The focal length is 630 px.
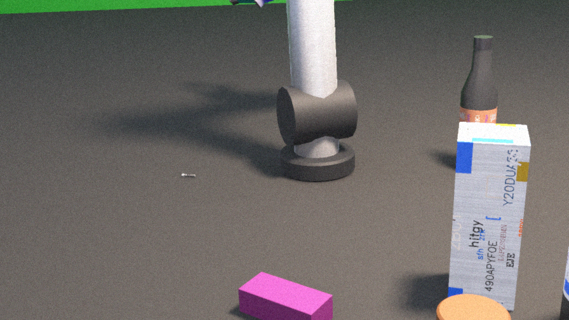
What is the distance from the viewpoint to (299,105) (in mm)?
1033

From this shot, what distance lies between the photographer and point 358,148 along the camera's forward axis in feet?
4.018

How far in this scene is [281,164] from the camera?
110.3 centimetres

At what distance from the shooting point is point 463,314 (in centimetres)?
49.4

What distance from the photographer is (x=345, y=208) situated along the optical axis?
3.168 feet

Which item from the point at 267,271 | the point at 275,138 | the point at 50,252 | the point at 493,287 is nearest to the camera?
the point at 493,287

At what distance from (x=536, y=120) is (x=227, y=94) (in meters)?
0.770

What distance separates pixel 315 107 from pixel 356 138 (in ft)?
0.874

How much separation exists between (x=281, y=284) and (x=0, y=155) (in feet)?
2.651

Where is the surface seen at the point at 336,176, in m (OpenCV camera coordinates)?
(0.089, 0.028, 1.069)

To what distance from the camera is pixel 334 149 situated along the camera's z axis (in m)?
1.091

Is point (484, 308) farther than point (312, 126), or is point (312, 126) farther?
point (312, 126)

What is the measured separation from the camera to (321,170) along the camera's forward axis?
3.471ft

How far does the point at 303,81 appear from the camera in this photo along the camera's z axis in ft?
3.423

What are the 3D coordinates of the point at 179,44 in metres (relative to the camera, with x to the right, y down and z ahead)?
(-0.411, -0.453, 2.449)

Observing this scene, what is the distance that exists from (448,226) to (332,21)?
0.383m

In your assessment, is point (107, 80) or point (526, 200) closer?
point (526, 200)
